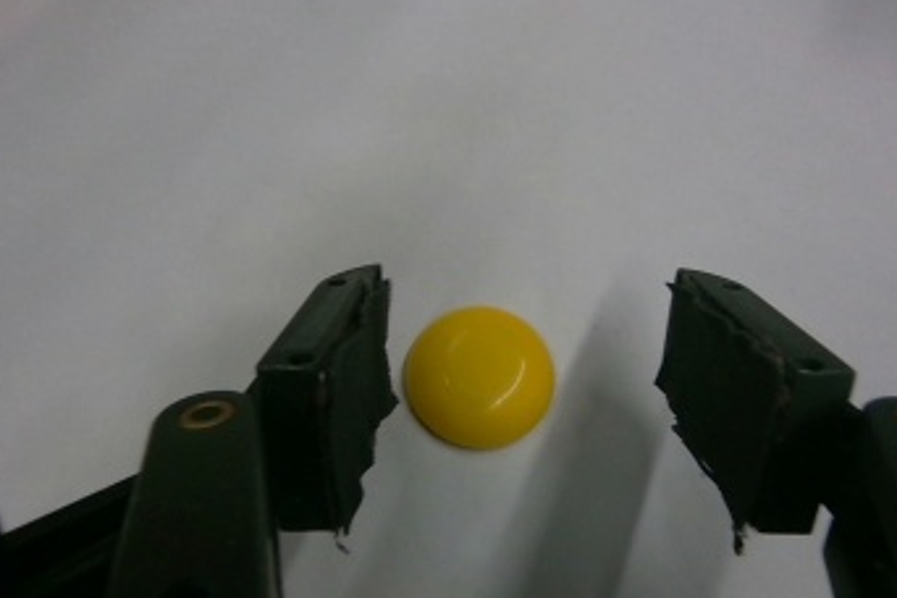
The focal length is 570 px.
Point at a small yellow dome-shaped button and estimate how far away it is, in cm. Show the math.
Pixel: (483, 376)
Opposite edges: (428, 327), (532, 431)
Apparent size = √((532 − 428)² + (431 − 327)²) = 147 px
Actual size ≈ 2.8 cm
Depth = focal length × actual size / apparent size = 570 × 2.8 / 147 = 10.9 cm
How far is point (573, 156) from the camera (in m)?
0.141
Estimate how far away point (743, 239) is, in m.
0.133
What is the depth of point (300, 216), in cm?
12.9
